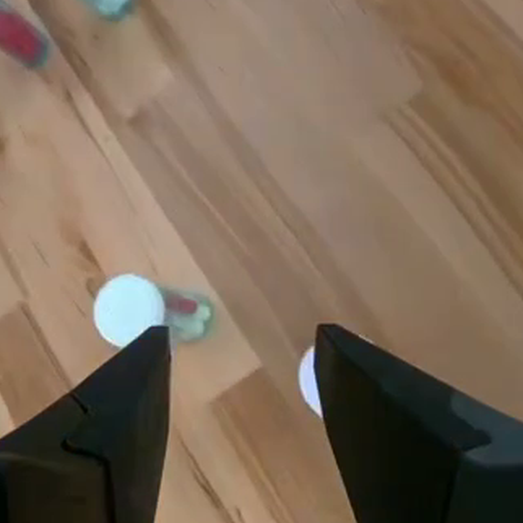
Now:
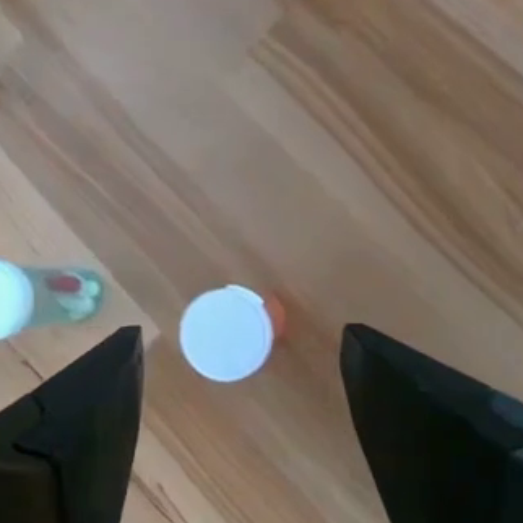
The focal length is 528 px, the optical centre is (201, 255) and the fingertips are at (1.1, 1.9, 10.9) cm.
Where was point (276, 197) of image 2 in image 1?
[391, 253]
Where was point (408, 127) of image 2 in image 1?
out of view
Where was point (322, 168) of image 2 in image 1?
[442, 235]
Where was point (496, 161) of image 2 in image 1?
out of view
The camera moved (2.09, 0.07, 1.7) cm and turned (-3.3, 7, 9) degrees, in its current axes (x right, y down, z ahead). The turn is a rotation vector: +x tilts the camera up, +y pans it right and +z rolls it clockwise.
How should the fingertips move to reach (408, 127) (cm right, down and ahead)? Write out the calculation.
In image 1: out of view, so can't triangulate
Depth by eye ≈ 19.6 cm
Right of the camera = (x - centre x) * depth / focal length = (408 - 201) * 19.6 / 528 = 7.7 cm
Down from the camera = (y - centre y) * depth / focal length = (127 - 255) * 19.6 / 528 = -4.8 cm
Offset = (right, down, depth) - fingertips = (7.7, -4.8, 19.6) - (1.1, 1.9, 10.9) = (6.6, -6.7, 8.7) cm
Between the fingers? no
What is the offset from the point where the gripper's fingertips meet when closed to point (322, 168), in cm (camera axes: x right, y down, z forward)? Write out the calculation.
In image 1: (442, 235)
Lens distortion: small
Without the rotation = (442, 235) rotated by (3.3, -7, -9) degrees = (361, 175)
Disparity in x = 361 - 322 = 39 px
Pixels from centre = 361 - 201 = 160 px
Depth = (focal length * move right - pixels from centre * move ahead) / disparity = (528 * 2.09 - 160 * 1.7) / 39 = (1103.52 - 272) / 39 = 831.52 / 39 = 21.3 cm
Right of the camera = (x - centre x) * depth / focal length = (322 - 201) * 21.3 / 528 = 4.9 cm
Down from the camera = (y - centre y) * depth / focal length = (168 - 255) * 21.3 / 528 = -3.5 cm
Offset = (right, down, depth) - fingertips = (4.9, -3.5, 21.3) - (1.1, 1.9, 10.9) = (3.8, -5.4, 10.4) cm
Between the fingers? no
